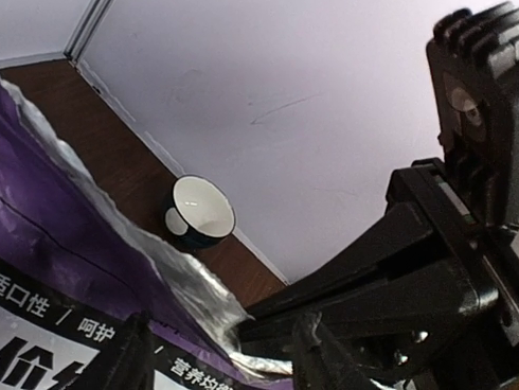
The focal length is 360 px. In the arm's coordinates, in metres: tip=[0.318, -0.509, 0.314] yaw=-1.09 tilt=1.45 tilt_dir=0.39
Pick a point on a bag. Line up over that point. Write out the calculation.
Bag: pixel (28, 272)
Where the gripper would land: (223, 331)
Error right in the image: about -0.055 m
Error up in the image: about 0.020 m
Image right, in the arm's axes = (cos(yaw), sin(yaw)) = (cos(-1.09), sin(-1.09)) = (0.462, -0.887)
Image up, in the arm's axes = (-sin(yaw), cos(yaw)) = (0.887, 0.462)
Move = error right * image right + error up * image up = -0.055 * (0.462, -0.887) + 0.020 * (0.887, 0.462) = (-0.008, 0.058) m
Target = tip + move = (0.318, -0.509) + (-0.008, 0.058) = (0.310, -0.451) m
Length of the move = sqrt((-0.008)^2 + 0.058^2) = 0.059 m
Lined up before the move (within 0.02 m)? 0.059 >= 0.02, so no
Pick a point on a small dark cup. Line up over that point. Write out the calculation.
Small dark cup: pixel (207, 214)
Where the gripper would land: (223, 331)
Error right in the image: about 0.147 m (as if seen from straight overhead; perspective puts the point's pixel left of the landing spot)
Error up in the image: about 0.346 m
Image right, in the arm's axes = (cos(yaw), sin(yaw)) = (cos(-1.09), sin(-1.09)) = (0.462, -0.887)
Image up, in the arm's axes = (-sin(yaw), cos(yaw)) = (0.887, 0.462)
Move = error right * image right + error up * image up = 0.147 * (0.462, -0.887) + 0.346 * (0.887, 0.462) = (0.375, 0.029) m
Target = tip + move = (0.318, -0.509) + (0.375, 0.029) = (0.693, -0.480) m
Length of the move = sqrt(0.375^2 + 0.029^2) = 0.376 m
Lined up before the move (within 0.02 m)? 0.376 >= 0.02, so no
